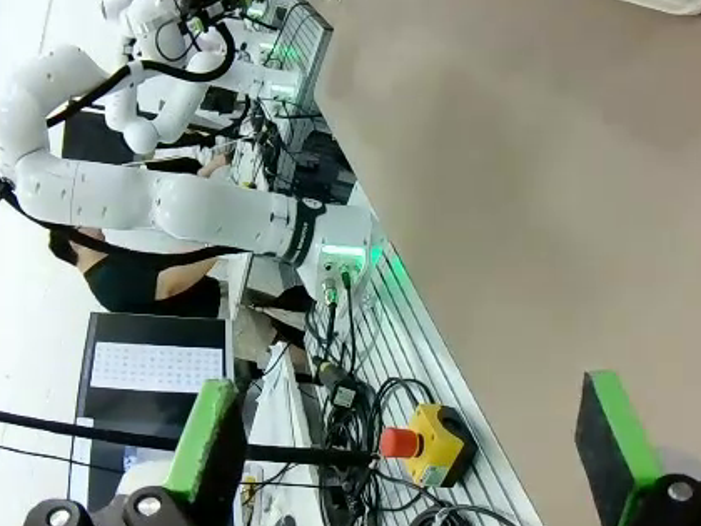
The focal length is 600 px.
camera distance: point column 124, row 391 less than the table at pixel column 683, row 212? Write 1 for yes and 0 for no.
0
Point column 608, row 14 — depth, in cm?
38.2 cm
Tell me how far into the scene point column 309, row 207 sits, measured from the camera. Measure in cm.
108.1 cm
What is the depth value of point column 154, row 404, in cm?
127.7 cm
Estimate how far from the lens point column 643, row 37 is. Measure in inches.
13.6 in
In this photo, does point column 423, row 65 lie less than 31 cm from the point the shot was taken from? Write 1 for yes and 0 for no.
0
